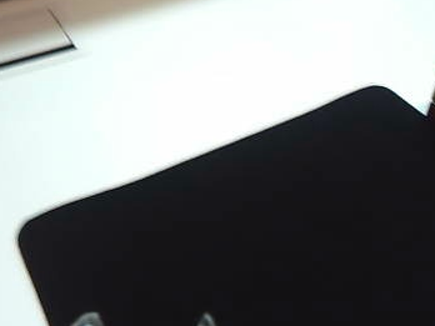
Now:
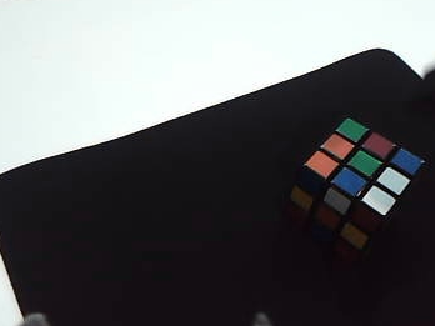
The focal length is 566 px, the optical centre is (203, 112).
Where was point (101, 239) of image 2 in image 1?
[125, 268]
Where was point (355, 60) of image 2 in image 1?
[353, 98]
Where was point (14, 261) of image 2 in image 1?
[48, 292]
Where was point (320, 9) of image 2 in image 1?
[318, 55]
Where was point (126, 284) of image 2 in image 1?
[149, 307]
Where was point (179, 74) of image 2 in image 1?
[191, 121]
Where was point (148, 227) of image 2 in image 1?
[167, 256]
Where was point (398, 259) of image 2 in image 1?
[401, 271]
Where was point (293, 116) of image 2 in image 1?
[296, 151]
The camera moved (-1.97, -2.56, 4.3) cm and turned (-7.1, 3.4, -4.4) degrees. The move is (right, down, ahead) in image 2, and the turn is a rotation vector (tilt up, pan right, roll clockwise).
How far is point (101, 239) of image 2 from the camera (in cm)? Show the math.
Match in image 1: (125, 268)
Lens distortion: small
With the camera's turn undone = (125, 268) rotated by (7.1, -3.4, 4.4) degrees = (84, 188)
Shift in y = 188 − 239 = -51 px
Pixels from centre = 188 − 112 = 76 px
Depth = (focal length × move down − pixels from centre × move ahead) / shift = (566 × (-2.56) − 76 × 4.3) / (-51) = (-1448.96 − 326.8) / (-51) = -1775.76 / (-51) = 34.8 cm
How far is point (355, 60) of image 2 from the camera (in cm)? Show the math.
Match in image 1: (353, 98)
Lens distortion: small
With the camera's turn undone = (353, 98) rotated by (7.1, -3.4, 4.4) degrees = (322, 38)
Shift in x = 322 − 355 = -33 px
Pixels from centre = 322 − 203 = 119 px
Depth = (focal length × move right − pixels from centre × move ahead) / shift = (566 × (-1.97) − 119 × 4.3) / (-33) = (-1115.02 − 511.7) / (-33) = -1626.72 / (-33) = 49.3 cm
